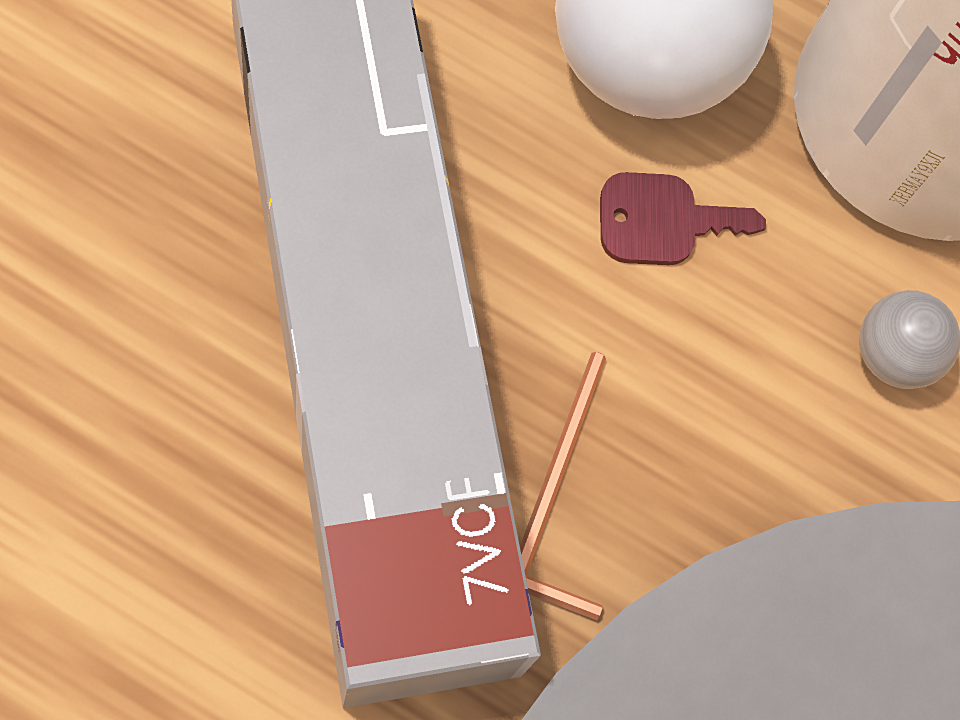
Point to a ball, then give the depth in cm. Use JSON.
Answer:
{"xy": [909, 339], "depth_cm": 43.4}

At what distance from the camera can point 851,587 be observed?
42.2 cm

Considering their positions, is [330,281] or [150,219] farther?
[150,219]

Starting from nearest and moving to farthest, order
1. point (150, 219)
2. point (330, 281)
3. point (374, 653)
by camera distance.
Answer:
point (374, 653), point (330, 281), point (150, 219)

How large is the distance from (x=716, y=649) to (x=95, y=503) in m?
0.156

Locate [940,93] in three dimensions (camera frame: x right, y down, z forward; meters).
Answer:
(0.107, -0.062, 0.401)

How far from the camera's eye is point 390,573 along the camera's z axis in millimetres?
388

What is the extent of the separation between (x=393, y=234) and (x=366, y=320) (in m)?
0.023

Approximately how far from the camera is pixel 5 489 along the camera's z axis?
0.423m

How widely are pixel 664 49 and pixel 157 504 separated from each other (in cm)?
16.9

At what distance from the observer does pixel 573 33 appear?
439 mm

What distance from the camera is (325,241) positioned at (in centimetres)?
41.1

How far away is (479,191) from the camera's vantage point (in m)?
0.461

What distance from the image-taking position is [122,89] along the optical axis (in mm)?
459

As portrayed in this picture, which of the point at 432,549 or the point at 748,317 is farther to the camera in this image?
the point at 748,317

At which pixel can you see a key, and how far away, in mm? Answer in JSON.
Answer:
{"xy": [662, 219], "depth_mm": 460}

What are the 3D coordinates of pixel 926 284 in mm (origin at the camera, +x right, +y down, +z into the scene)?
(121, -20, 466)

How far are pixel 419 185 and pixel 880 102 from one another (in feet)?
0.377

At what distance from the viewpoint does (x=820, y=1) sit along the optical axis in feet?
1.607
